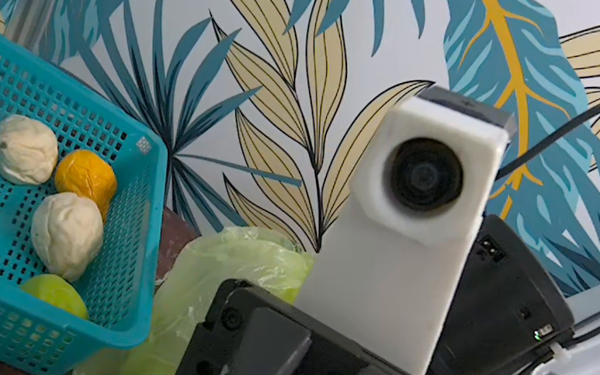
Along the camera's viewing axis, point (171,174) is 79.6 cm out.
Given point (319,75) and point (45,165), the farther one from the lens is point (319,75).
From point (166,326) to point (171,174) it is 42.9 cm.
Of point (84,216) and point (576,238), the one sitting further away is point (576,238).
